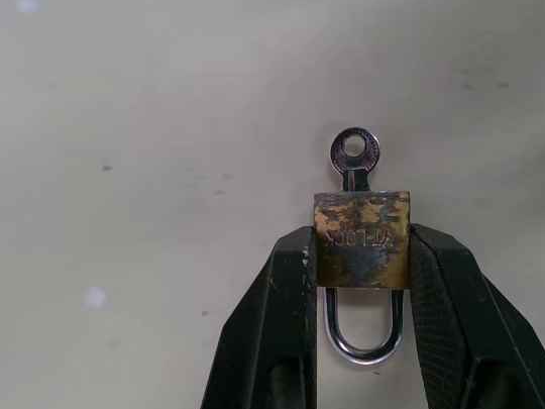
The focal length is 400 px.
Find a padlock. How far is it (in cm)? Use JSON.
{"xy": [361, 225], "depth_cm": 9.4}
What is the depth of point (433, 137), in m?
0.109
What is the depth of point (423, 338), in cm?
8.0
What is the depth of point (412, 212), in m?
0.109
